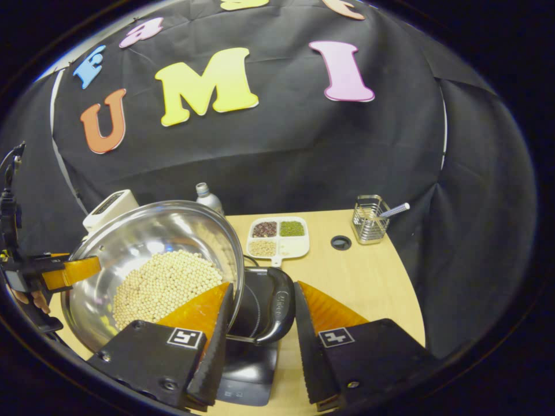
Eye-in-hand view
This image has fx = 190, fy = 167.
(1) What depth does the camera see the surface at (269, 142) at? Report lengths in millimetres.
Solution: 573 millimetres
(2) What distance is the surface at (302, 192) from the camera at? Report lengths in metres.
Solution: 0.67 metres
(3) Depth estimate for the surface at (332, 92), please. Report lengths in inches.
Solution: 18 inches
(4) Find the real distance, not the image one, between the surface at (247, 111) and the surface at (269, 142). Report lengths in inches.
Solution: 6 inches
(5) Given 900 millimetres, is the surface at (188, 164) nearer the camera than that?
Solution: yes
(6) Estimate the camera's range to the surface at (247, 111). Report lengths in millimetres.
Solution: 516 millimetres
